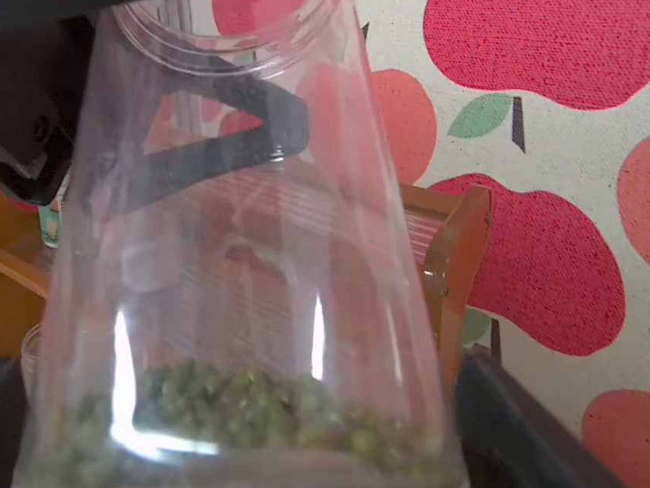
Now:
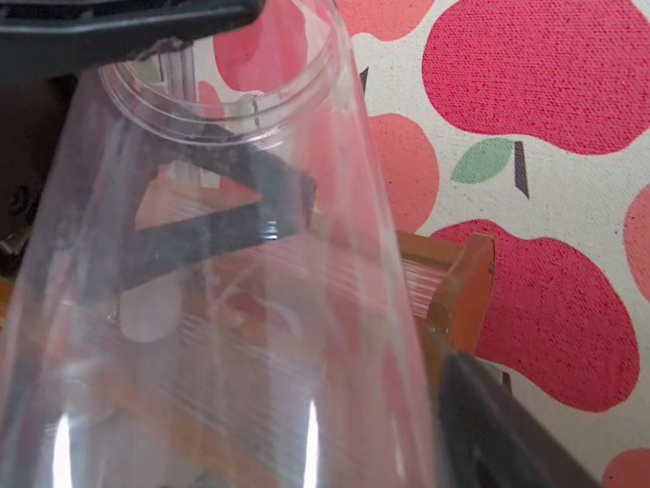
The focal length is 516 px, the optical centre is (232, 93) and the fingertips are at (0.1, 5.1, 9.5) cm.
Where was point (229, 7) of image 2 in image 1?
out of view
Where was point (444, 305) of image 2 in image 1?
[441, 251]
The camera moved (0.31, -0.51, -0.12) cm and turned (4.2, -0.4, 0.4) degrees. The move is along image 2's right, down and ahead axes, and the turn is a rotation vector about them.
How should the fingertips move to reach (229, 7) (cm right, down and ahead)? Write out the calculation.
Same point in image 1: out of view, so can't triangulate
Depth by eye ≈ 10.3 cm
Right of the camera = (x − centre x) × depth / focal length = (229 − 232) × 10.3 / 516 = -0.1 cm
Down from the camera = (y − centre y) × depth / focal length = (7 − 93) × 10.3 / 516 = -1.7 cm
From the fingertips = (right, down, depth) − fingertips = (-0.1, -1.7, 10.3) − (0.1, 5.1, 9.5) = (-0.2, -6.8, 0.8) cm
If I closed now, would that point be between the fingertips? no
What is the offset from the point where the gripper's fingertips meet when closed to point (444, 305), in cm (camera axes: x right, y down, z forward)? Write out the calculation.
Same point in image 1: (441, 251)
Lens distortion: small, but non-square pixels can throw off triangulation
Depth by eye ≈ 25.1 cm
Right of the camera ≈ 10.3 cm
Down from the camera ≈ 9.7 cm
From the fingertips = (right, down, depth) − fingertips = (10.3, 9.7, 25.1) − (0.1, 5.1, 9.5) = (10.2, 4.6, 15.6) cm
If I closed now, would that point be between the fingertips? no
